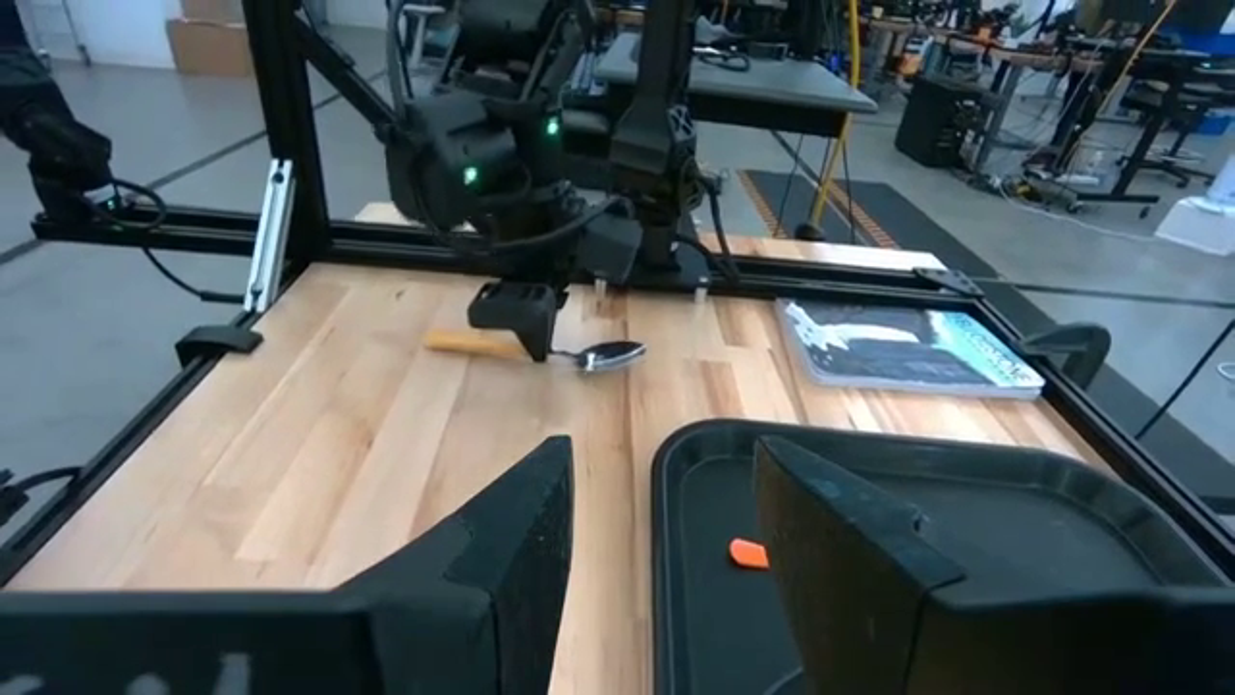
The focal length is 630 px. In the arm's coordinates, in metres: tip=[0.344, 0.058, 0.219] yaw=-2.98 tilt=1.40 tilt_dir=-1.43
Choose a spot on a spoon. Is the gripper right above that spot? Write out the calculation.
Spoon: at (577, 356)
Spot straight below the gripper: below the picture
Error right in the picture ≈ -0.020 m
Error up in the picture ≈ 0.378 m
Picture right, in the arm's axes = (cos(yaw), sin(yaw)) = (cos(-2.98), sin(-2.98)) = (-0.987, -0.161)
Picture up, in the arm's axes = (-sin(yaw), cos(yaw)) = (0.161, -0.987)
Move = error right * picture right + error up * picture up = -0.020 * (-0.987, -0.161) + 0.378 * (0.161, -0.987) = (0.081, -0.370) m
New position = tip + move = (0.344, 0.058) + (0.081, -0.370) = (0.425, -0.312) m
Distance to move = sqrt(0.081^2 + (-0.370)^2) = 0.379 m
Lined up (within 0.02 m)? 0.379 >= 0.02, so no
